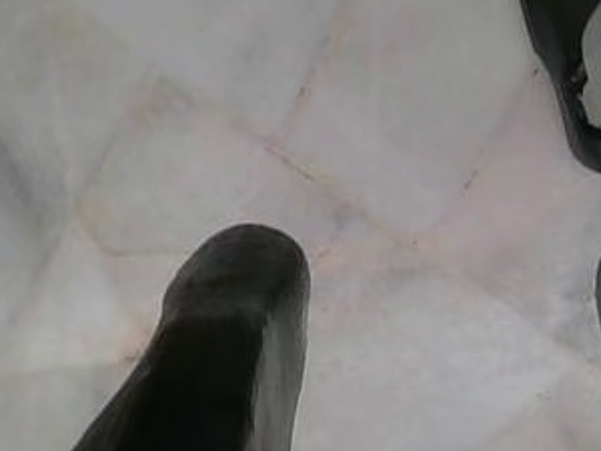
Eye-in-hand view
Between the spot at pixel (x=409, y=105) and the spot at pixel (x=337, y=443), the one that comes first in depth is the spot at pixel (x=409, y=105).
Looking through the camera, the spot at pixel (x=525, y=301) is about 24.1 inches away.
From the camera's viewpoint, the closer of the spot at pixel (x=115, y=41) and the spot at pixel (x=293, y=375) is the spot at pixel (x=293, y=375).
